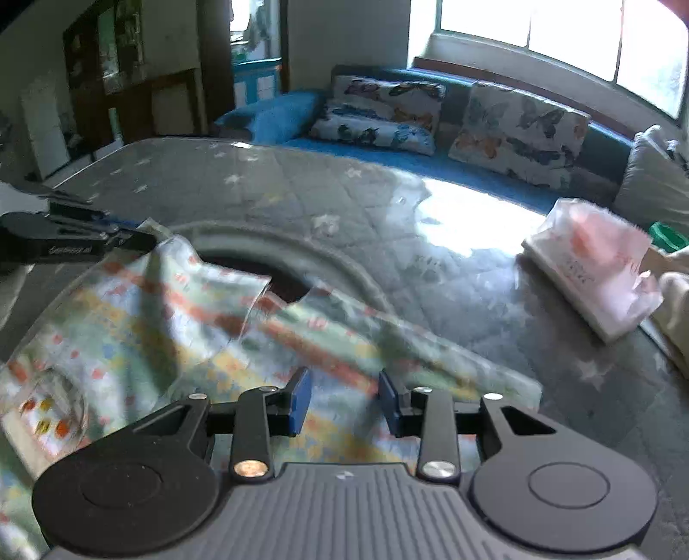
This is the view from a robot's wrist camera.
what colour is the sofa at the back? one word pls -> Blue
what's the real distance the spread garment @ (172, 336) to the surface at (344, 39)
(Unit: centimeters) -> 198.5
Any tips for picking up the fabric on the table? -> Pinch an edge and lift gently.
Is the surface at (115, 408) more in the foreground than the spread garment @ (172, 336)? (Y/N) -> Y
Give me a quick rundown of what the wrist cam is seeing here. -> A patterned piece of fabric is spread on a grey, quilted-looking table surface, with the camera's own gripper in the foreground and another black gripper at the left edge. A plastic-wrapped package sits on the right side of the table. Behind the table there's a sofa with patterned cushions under a bright window.
